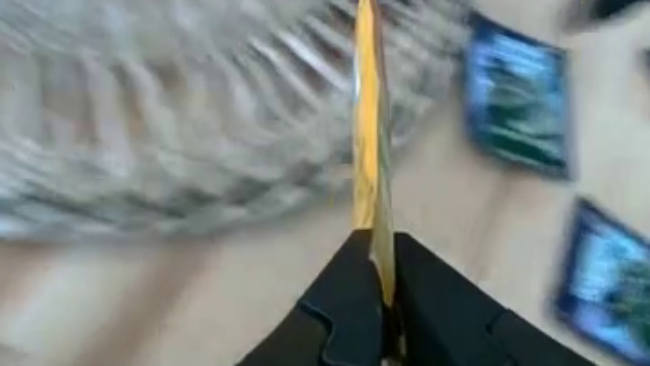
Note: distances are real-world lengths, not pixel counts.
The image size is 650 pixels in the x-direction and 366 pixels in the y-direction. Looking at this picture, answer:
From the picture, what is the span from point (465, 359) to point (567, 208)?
0.238m

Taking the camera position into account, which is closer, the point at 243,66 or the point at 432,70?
the point at 243,66

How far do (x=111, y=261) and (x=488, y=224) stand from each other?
156 millimetres

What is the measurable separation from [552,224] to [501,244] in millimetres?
33

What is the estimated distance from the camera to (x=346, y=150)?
23.9 centimetres

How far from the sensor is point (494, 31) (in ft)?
0.974

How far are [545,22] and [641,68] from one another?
71 millimetres

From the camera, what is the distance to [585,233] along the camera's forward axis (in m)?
0.276

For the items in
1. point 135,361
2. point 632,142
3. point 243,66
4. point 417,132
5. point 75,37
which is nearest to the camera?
point 135,361

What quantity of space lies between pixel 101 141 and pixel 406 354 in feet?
0.503

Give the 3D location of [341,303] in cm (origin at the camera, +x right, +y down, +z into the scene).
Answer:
(0.2, 1.5, 7.6)

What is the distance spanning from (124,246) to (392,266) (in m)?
0.133

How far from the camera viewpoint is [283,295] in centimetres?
21.4

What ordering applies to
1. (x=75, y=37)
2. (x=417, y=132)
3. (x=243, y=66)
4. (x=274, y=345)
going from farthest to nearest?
(x=417, y=132) → (x=243, y=66) → (x=75, y=37) → (x=274, y=345)

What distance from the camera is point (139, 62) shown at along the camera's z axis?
8.62 inches

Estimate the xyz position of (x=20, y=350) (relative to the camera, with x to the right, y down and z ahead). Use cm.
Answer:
(-9.0, 5.0, 17.8)

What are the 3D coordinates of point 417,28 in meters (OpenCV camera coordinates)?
(0.044, -0.073, 0.275)

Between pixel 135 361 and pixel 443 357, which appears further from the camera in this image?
pixel 135 361

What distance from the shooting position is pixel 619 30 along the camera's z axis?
341 millimetres

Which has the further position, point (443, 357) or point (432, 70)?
point (432, 70)

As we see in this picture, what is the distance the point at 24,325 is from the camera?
0.593ft

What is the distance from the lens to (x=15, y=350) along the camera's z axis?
0.582 ft

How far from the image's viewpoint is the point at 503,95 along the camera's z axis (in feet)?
0.924
